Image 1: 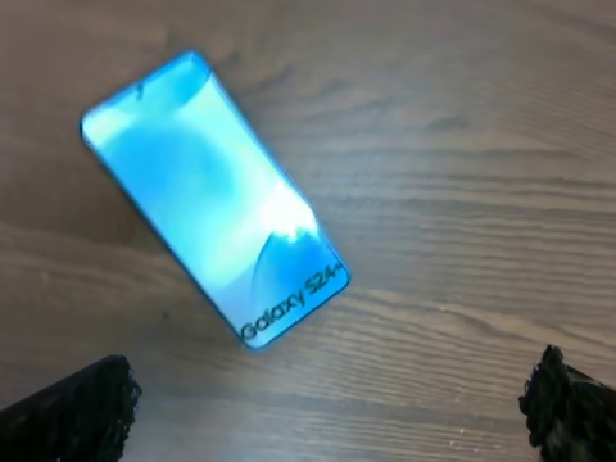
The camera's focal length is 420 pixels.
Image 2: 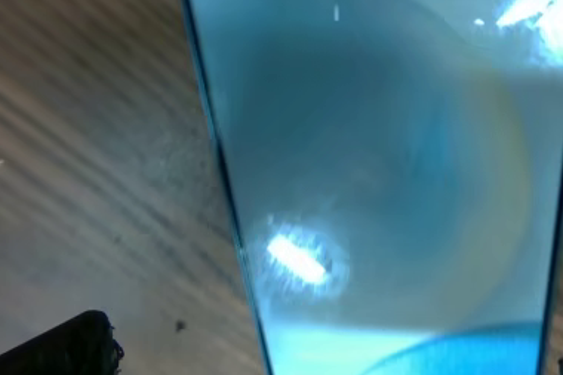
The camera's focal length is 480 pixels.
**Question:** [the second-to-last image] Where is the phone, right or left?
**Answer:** left

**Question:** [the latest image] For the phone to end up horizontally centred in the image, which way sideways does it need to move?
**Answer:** left

